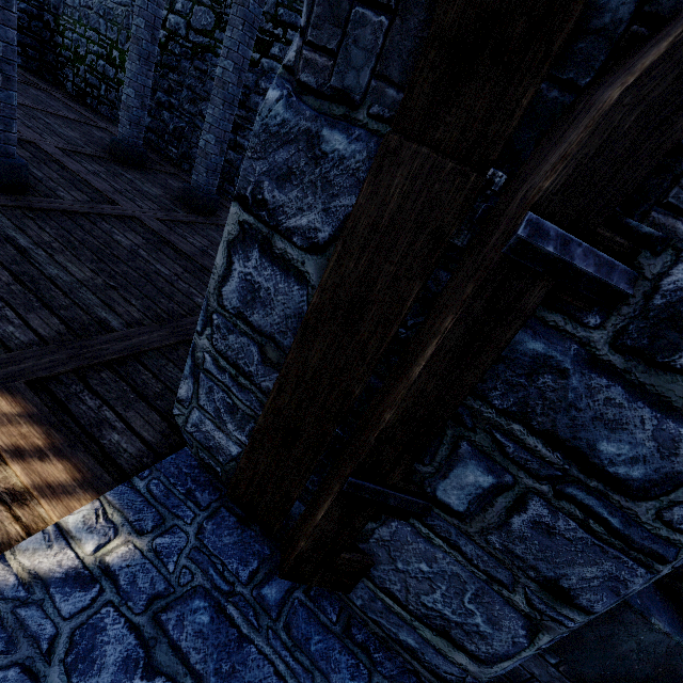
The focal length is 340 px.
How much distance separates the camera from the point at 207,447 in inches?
87.4

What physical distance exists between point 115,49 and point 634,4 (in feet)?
48.4

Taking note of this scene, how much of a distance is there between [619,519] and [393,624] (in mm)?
1293

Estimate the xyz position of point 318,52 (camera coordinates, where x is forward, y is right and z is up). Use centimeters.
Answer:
(132, -9, 112)

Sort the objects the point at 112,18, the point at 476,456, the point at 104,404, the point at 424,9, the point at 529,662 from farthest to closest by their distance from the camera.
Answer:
1. the point at 112,18
2. the point at 104,404
3. the point at 529,662
4. the point at 476,456
5. the point at 424,9

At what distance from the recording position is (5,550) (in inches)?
63.5

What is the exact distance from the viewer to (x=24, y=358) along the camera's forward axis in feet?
8.08

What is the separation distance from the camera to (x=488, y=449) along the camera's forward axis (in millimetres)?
1382

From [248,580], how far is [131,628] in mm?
560

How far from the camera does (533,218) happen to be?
962 millimetres

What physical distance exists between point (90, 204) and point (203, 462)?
16.0 ft

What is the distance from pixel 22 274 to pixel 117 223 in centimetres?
211

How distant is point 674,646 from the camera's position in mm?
1521

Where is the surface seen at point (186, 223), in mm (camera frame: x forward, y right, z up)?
(6227, -2831, 2150)

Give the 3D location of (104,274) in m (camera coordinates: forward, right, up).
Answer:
(3.80, -2.64, 0.74)

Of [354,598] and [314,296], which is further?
[354,598]

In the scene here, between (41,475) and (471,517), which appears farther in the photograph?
(41,475)

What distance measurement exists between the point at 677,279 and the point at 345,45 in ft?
4.47

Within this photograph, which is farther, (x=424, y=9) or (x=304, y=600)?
(x=304, y=600)

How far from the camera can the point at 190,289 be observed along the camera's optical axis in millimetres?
4336

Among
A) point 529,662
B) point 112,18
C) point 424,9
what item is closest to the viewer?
point 424,9

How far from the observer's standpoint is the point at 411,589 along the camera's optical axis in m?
1.72

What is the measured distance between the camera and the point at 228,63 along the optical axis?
5.96 m
